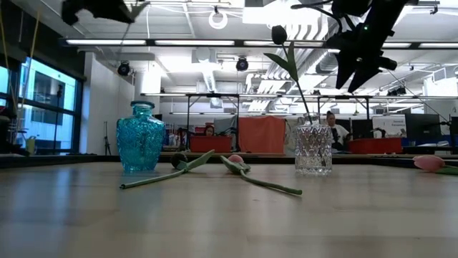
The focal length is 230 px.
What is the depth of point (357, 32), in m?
0.523
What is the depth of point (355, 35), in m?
0.523
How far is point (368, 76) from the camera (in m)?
0.536
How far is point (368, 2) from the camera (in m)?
0.502
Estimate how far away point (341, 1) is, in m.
0.517
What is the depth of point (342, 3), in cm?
51.7
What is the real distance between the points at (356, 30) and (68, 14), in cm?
59.9
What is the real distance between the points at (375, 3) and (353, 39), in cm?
7.5
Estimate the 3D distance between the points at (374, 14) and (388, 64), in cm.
11.7
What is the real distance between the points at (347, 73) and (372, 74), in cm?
6.7
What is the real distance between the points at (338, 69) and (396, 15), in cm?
14.4
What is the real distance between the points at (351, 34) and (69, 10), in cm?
58.6
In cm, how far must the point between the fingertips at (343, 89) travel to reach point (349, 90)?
1.9
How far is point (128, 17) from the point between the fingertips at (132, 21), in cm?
2.7
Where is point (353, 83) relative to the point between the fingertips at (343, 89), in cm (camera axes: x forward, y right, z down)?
0.0, 2.4, -1.5
